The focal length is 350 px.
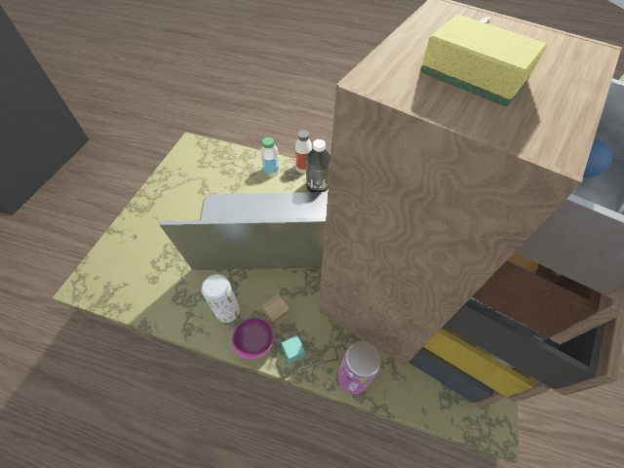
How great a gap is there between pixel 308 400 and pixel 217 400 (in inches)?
12.59

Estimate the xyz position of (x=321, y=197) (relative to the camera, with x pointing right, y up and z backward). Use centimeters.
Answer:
(2.5, 10.0, -94.1)

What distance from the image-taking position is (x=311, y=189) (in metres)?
0.956

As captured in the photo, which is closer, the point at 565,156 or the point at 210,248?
the point at 565,156

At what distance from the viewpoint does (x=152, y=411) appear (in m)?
1.194

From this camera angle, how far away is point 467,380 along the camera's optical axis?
0.611 m

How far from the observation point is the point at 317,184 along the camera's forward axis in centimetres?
93.2

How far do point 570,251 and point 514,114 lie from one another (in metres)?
0.132

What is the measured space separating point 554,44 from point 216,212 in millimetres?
755

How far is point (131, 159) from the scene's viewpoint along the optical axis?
73.97 inches

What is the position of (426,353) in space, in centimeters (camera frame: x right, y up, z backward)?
(21.1, -22.0, -63.5)

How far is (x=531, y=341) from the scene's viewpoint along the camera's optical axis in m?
0.432

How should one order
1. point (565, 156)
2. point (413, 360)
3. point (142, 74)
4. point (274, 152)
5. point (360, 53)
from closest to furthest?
1. point (565, 156)
2. point (413, 360)
3. point (274, 152)
4. point (142, 74)
5. point (360, 53)

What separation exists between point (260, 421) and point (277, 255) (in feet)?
2.401

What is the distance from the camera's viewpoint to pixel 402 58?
0.345 meters

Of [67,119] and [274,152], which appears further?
[67,119]

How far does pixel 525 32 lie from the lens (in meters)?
0.377

